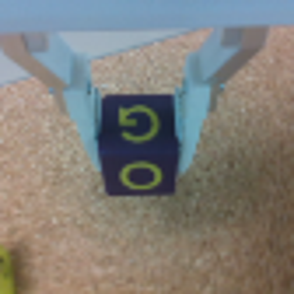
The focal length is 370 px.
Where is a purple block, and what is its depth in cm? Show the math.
Location: (138, 145)
Endpoints: (99, 145), (176, 145)
Span in pixels = 176 - 99 = 77 px
True span ≈ 3.5 cm
Depth = focal length * true span / span in pixels = 370 * 3.5 / 77 = 16.8 cm
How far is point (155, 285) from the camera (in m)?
0.21
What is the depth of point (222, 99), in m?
0.28
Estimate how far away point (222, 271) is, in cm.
20.8
